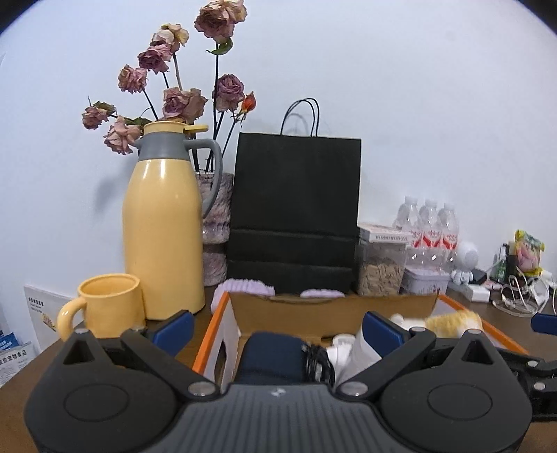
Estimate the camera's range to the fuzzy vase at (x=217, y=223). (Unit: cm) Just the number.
50.6
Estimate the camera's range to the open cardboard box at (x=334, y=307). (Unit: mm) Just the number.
340
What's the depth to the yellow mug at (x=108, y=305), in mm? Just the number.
264
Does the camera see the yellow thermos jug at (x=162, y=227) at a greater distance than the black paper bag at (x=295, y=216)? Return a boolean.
false
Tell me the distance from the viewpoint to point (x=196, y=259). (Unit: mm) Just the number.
401
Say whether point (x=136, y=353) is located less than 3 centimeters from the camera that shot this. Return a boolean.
false
